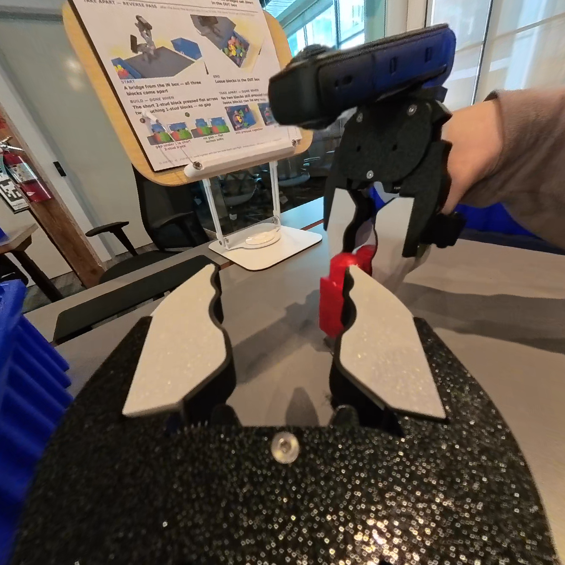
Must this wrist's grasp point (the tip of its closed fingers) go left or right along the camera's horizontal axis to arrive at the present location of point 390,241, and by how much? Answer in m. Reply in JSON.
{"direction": "right", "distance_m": 0.080}

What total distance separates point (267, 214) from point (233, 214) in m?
0.552

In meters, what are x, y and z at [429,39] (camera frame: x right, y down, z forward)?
(0.080, -0.132, 0.129)

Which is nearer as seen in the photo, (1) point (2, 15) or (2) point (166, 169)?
(2) point (166, 169)

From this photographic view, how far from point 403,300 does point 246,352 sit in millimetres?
181

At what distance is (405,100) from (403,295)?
0.618ft

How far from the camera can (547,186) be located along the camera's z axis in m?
0.172

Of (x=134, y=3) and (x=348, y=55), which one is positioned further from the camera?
(x=134, y=3)

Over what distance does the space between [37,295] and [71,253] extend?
1.228 m

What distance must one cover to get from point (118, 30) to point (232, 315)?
0.397 meters

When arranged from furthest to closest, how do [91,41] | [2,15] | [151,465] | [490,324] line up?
[2,15]
[91,41]
[490,324]
[151,465]

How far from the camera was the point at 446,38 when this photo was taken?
134 millimetres

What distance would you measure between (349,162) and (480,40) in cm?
448.2

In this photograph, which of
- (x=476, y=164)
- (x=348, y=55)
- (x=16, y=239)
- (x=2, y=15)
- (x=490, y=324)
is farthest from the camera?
(x=2, y=15)

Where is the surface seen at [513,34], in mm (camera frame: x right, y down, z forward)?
(2565, -2745, 2627)

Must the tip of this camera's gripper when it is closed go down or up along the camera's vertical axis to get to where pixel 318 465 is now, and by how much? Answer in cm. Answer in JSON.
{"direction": "down", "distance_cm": 4.5}

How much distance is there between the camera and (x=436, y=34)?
0.130 m

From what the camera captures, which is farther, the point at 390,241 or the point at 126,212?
the point at 126,212

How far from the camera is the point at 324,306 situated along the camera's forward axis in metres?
0.212

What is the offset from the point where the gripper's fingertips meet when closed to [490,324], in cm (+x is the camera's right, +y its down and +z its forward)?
(18.8, 4.7, 7.1)

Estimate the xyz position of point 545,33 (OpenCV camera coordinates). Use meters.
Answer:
(2.745, -2.598, 2.472)

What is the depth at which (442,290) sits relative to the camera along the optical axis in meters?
0.267

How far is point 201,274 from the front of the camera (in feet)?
0.374

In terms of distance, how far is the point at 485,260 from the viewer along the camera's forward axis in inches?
11.79

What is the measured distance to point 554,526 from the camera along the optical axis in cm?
11.0

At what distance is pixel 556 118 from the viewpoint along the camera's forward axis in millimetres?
152

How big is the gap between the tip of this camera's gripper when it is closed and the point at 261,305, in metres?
0.170
